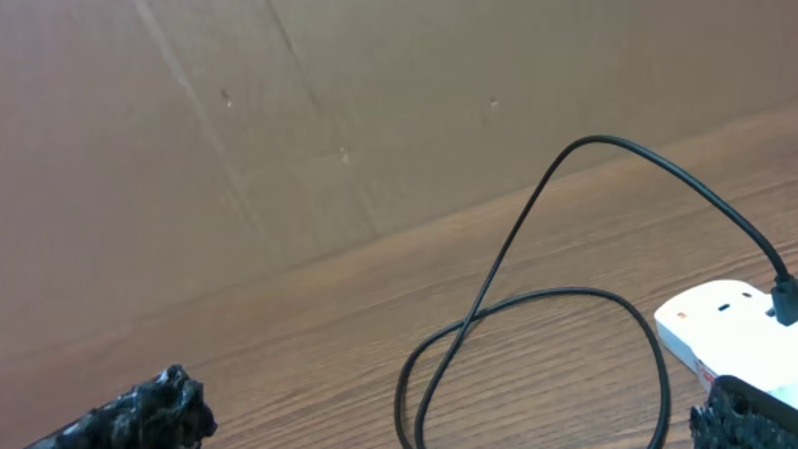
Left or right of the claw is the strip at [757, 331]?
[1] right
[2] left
[1] right
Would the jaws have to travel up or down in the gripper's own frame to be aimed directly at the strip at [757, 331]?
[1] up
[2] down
[2] down
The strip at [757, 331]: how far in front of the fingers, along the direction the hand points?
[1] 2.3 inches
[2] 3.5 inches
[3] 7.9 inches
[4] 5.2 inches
[4] 5.2 inches
